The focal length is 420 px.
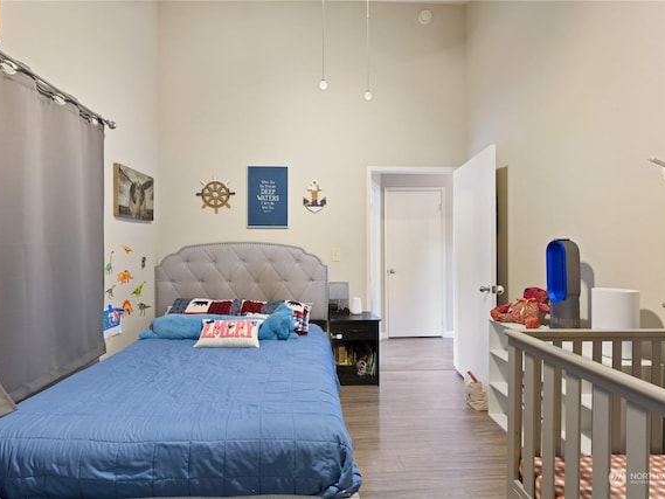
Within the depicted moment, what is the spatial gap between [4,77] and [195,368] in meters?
1.68

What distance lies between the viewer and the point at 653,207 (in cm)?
193

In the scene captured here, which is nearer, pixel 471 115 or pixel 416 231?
pixel 471 115

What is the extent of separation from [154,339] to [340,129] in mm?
2473

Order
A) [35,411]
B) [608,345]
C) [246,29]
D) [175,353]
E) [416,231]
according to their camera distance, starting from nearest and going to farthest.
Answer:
[35,411], [608,345], [175,353], [246,29], [416,231]

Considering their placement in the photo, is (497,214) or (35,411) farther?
(497,214)

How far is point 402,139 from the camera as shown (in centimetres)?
405

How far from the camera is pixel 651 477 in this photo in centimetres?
135

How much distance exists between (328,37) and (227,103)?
1.15 metres

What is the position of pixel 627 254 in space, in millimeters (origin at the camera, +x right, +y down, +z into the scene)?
(1445, 23, 2091)

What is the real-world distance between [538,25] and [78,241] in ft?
10.6

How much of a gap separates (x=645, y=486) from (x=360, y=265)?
3.14 m

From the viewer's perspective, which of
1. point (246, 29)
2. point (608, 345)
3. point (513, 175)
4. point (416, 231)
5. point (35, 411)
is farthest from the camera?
point (416, 231)

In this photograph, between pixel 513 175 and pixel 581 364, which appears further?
pixel 513 175

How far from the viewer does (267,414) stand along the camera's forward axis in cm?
169

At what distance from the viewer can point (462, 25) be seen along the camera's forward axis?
4075 millimetres

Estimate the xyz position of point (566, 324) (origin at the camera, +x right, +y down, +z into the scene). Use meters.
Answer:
(1.21, 0.39, 2.19)

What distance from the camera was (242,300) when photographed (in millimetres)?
3630

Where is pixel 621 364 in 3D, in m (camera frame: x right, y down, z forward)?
(1.15, 0.46, 1.70)

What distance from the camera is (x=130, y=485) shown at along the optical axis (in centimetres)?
148

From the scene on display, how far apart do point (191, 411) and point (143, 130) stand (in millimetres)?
2628

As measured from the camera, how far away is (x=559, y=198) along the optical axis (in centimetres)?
265

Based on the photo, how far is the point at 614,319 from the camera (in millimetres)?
1887
